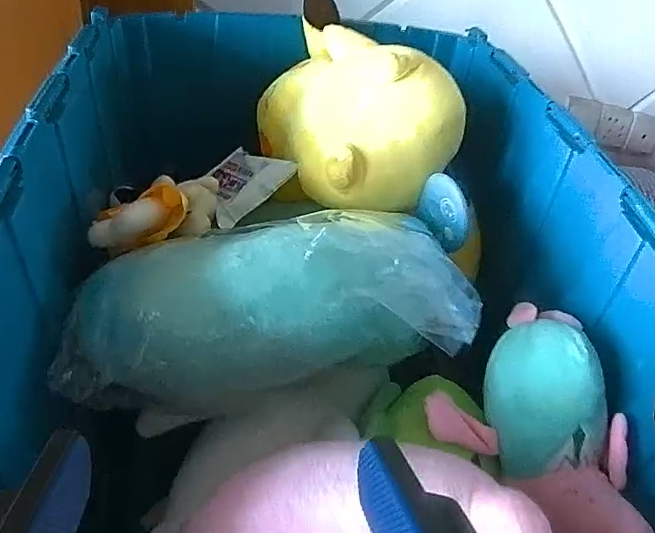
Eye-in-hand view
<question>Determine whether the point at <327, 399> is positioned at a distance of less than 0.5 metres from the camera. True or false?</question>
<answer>True.</answer>
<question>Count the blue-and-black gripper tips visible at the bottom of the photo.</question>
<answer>Two</answer>
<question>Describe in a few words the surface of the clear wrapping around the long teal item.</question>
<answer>Shiny and wrinkled</answer>
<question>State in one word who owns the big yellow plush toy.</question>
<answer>Unknown</answer>
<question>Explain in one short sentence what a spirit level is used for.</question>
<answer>A spirit level is used to check whether a surface is perfectly horizontal or vertical.</answer>
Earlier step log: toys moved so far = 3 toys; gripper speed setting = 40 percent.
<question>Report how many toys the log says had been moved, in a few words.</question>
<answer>3 toys</answer>
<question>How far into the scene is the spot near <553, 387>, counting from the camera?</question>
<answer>Approximately 0.28 metres.</answer>
